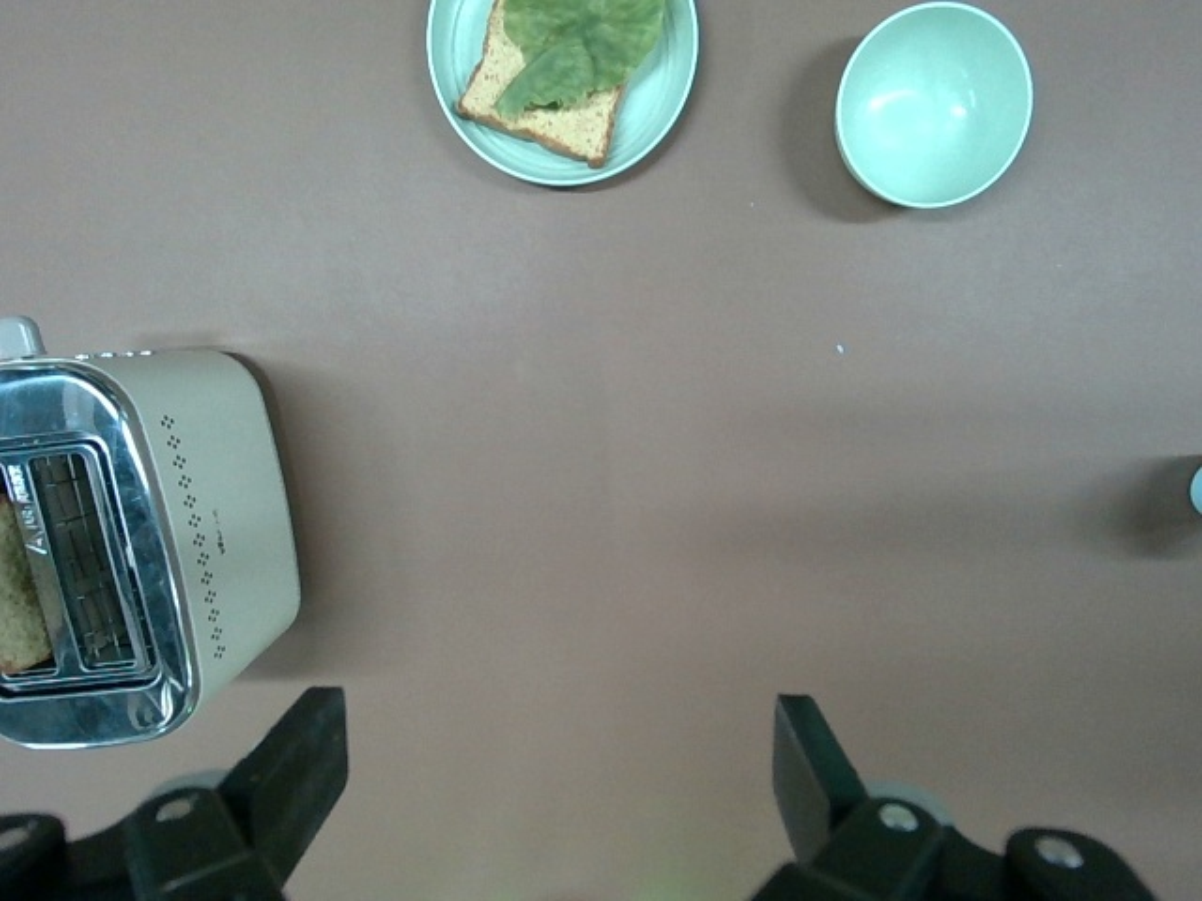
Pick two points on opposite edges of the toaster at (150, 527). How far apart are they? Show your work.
Actual span ≈ 25.8 cm
Endpoints: (150, 351), (150, 738)
Span in the image = 738 - 351 = 387 px
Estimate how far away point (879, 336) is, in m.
0.584
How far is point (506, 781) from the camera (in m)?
0.665
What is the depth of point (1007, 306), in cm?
57.8
